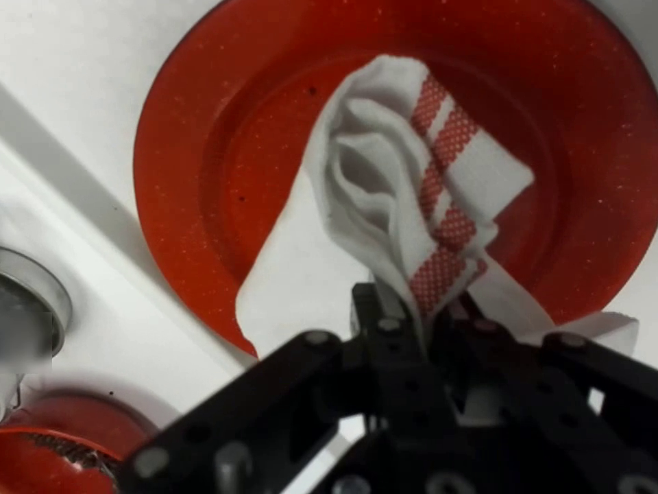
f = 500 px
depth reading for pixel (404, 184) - 15.2 centimetres.
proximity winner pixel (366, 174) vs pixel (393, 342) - Pixel (393, 342).
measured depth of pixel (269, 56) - 21.9 centimetres.
